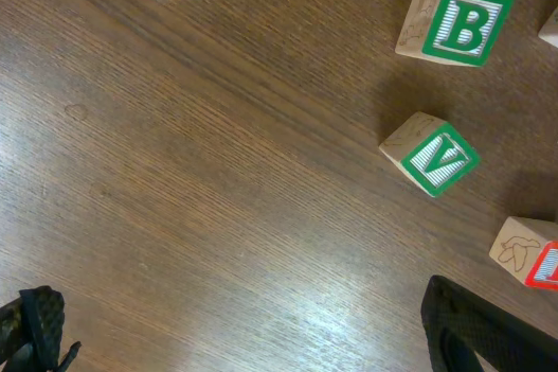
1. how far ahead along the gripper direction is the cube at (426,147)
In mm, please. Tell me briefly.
Close to 91mm.
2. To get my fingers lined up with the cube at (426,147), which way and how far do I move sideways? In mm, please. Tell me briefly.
Should be 98mm right.
